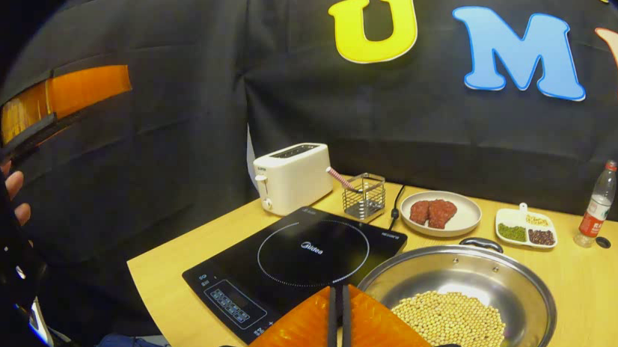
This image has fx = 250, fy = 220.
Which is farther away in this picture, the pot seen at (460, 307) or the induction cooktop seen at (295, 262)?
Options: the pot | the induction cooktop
the induction cooktop
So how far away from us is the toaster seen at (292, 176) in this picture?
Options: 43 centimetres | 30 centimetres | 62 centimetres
62 centimetres
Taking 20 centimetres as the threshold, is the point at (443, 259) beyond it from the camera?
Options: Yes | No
Yes
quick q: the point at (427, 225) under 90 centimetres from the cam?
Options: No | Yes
Yes
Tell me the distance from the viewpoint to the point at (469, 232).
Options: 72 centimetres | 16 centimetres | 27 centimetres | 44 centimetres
44 centimetres
